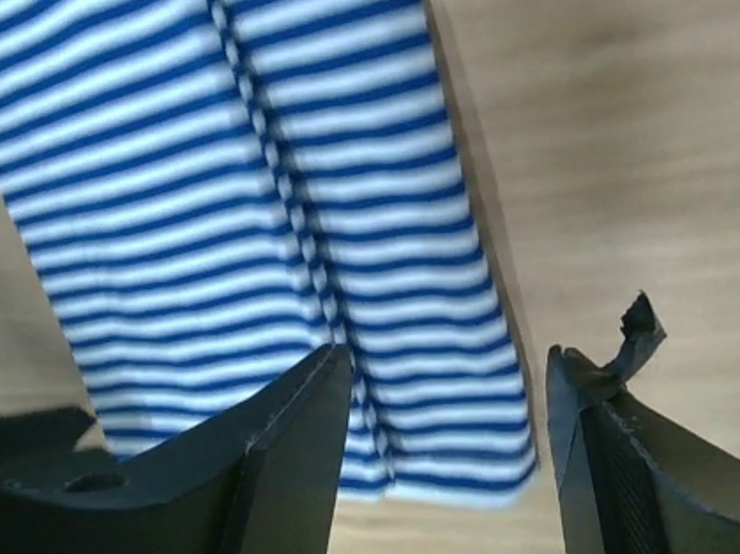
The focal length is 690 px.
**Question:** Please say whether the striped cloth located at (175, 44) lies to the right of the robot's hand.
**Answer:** No.

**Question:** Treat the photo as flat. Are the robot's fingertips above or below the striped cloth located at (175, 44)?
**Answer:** Below.

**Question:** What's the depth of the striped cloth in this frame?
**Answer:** 0.183m.

